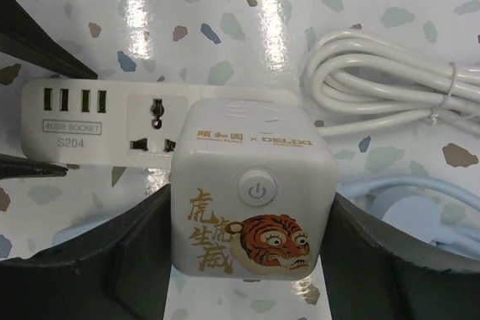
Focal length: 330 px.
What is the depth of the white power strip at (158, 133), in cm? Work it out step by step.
Real span ≈ 4.7 cm
Edges: (157, 167), (161, 84)
Apparent span = sqrt((161 - 157)^2 + (167 - 84)^2) = 83 px
Distance = focal length * real span / apparent span = 330 * 4.7 / 83 = 18.7 cm
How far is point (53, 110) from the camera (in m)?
0.186
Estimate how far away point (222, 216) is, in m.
0.112
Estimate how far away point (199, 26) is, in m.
0.214
